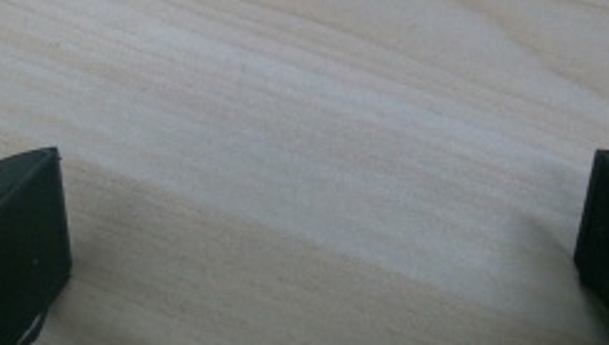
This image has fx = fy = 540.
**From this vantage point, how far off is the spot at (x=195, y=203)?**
10.3 centimetres.

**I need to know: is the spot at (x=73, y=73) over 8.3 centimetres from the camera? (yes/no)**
Yes.

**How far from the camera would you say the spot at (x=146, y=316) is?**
9.4 centimetres.

